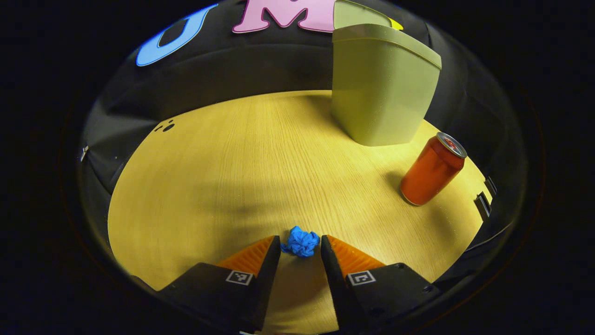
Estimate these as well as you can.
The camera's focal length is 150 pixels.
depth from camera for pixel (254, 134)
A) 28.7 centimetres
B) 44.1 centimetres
A

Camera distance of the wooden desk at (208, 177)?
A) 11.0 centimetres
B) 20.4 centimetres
B

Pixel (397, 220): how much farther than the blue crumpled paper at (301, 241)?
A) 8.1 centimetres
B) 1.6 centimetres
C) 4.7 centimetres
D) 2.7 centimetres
D

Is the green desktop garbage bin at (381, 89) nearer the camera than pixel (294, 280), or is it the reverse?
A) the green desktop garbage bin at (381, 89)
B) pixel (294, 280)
B

